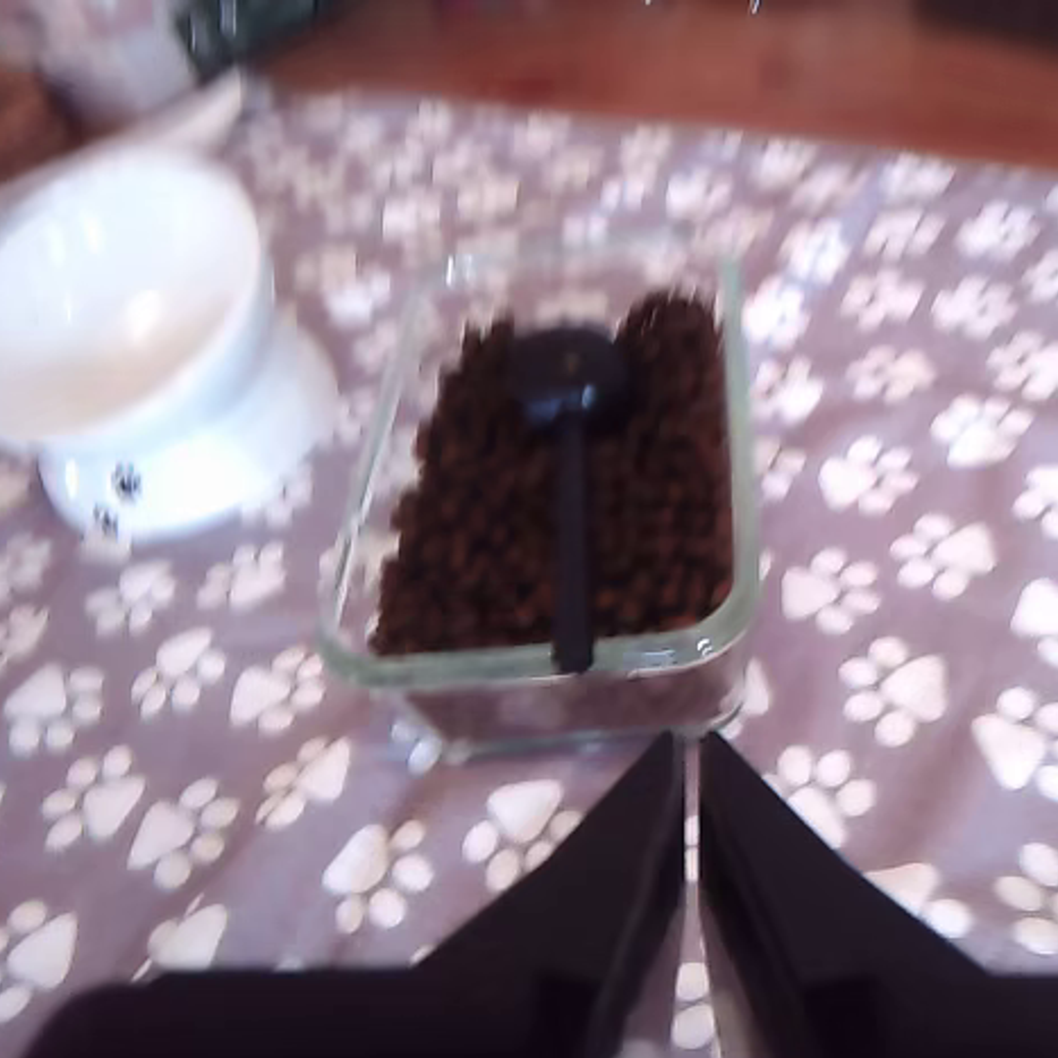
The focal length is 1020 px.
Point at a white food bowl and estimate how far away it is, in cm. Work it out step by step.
Position in the image: (118, 350)
Edges: (45, 188), (205, 521)
Size in pixels = sqrt((205 - 45)**2 + (521 - 188)**2) = 369 px
Actual size ~ 14.9 cm
Depth = focal length * actual size / size in pixels = 1020 * 14.9 / 369 = 41.2 cm
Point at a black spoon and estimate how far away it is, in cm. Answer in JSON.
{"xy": [565, 372], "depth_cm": 32.6}
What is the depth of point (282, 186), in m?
0.564
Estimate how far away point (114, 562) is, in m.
0.386
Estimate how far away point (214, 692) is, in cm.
33.8
